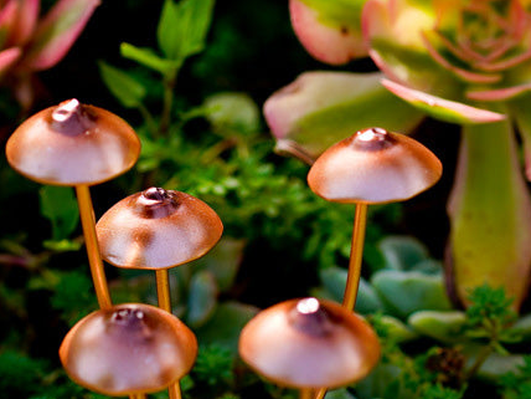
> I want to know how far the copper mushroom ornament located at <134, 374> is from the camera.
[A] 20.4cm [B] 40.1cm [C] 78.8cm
[B]
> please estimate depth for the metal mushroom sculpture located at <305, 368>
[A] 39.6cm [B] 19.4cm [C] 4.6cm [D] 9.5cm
[A]
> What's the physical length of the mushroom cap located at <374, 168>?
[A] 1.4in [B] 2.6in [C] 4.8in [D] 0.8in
[A]
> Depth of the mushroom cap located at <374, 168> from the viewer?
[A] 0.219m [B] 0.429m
[B]
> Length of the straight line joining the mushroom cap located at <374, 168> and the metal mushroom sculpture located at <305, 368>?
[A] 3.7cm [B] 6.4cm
[B]
